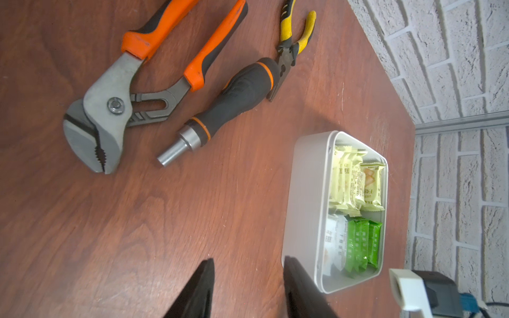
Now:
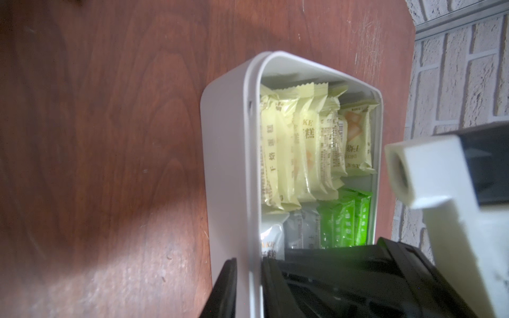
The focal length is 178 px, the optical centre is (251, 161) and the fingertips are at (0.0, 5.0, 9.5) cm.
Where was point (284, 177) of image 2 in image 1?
[334, 188]
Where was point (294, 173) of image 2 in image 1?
[338, 188]
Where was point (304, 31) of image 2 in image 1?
[342, 120]
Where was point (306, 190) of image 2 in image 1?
[343, 201]
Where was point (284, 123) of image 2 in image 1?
[337, 161]
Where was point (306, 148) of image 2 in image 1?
[345, 178]
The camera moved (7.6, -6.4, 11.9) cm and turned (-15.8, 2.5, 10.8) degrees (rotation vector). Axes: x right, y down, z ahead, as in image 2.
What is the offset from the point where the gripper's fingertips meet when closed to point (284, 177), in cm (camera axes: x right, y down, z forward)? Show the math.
In image 1: (334, 188)
Lens distortion: small, but non-square pixels can throw off triangulation
Depth by eye ≈ 13.0 cm
Right of the camera = (x − centre x) × depth ÷ focal length = (284 − 251) × 13.0 ÷ 178 = 2.4 cm
Down from the camera = (y − centre y) × depth ÷ focal length = (177 − 161) × 13.0 ÷ 178 = 1.2 cm
Offset = (right, down, depth) − fingertips = (2.4, 1.2, 13.0) − (0.0, 5.0, 9.5) = (2.4, -3.8, 3.5) cm
Between the fingers? no
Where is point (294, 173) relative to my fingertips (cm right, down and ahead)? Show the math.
In image 1: (338, 188)
Lens distortion: small, but non-square pixels can throw off triangulation
Depth by eye ≈ 14.2 cm
Right of the camera = (x − centre x) × depth ÷ focal length = (294 − 251) × 14.2 ÷ 178 = 3.4 cm
Down from the camera = (y − centre y) × depth ÷ focal length = (173 − 161) × 14.2 ÷ 178 = 1.0 cm
Offset = (right, down, depth) − fingertips = (3.4, 1.0, 14.2) − (0.0, 5.0, 9.5) = (3.4, -4.0, 4.7) cm
Between the fingers? no
